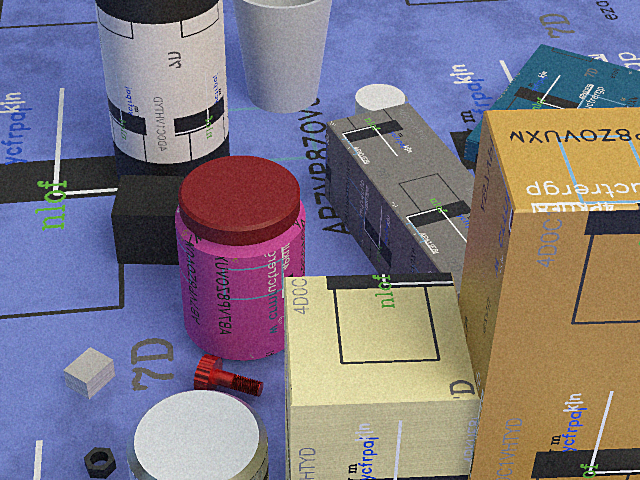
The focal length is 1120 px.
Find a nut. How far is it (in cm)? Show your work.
Location: (100, 456)
Endpoints: (85, 463), (115, 463)
Span in the image = 115 - 85 = 30 px
True span: about 1.7 cm
Distance from the camera = focal length * true span / span in the image = 1120 * 1.7 / 30 = 63.5 cm
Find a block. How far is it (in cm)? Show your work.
Location: (146, 219)
Endpoints: (145, 263), (148, 176)
Span in the image = sqrt((148 - 145)^2 + (263 - 176)^2) = 87 px
True span: about 6.2 cm
Distance from the camera = focal length * true span / span in the image = 1120 * 6.2 / 87 = 79.8 cm
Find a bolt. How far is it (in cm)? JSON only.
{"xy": [216, 376], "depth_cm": 69.3}
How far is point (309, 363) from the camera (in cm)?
42.7
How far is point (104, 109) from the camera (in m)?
0.94
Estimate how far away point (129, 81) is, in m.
0.78
